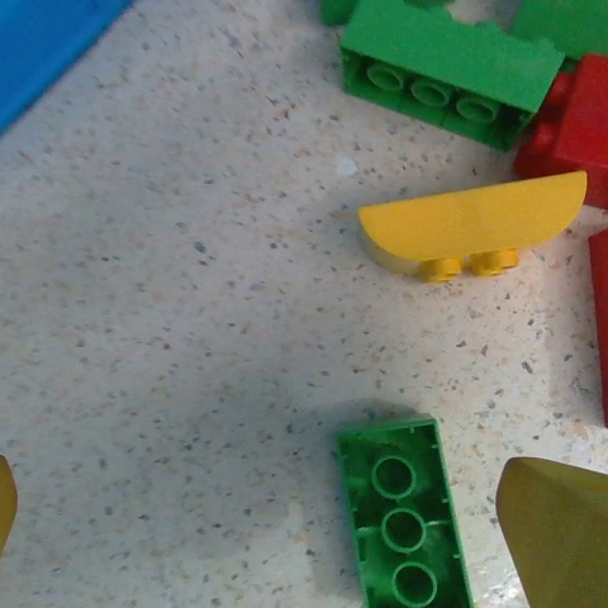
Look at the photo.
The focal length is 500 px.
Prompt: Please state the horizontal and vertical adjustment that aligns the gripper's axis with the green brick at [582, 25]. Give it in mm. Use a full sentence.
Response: The sideways and vertical offset from the gripper's axis to the green brick at [582, 25] is 102 millimeters to the right and 81 millimeters up.

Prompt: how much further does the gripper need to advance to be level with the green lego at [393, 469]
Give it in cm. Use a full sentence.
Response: The forward distance from the fingertips along the gripper's pointing direction to the green lego at [393, 469] is 4.9 centimeters.

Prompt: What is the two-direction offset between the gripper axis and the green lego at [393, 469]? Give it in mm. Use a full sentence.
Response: In the gripper's own frame, pointing the fingers straight at the green lego at [393, 469] calls for a shift of 45 millimeters to the right and 46 millimeters down.

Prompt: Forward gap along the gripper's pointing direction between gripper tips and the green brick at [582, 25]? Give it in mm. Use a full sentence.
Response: In the gripper's forward direction, the gap from the tips to the green brick at [582, 25] measures 110 millimeters.

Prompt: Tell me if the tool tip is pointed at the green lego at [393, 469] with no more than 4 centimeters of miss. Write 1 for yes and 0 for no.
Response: 0

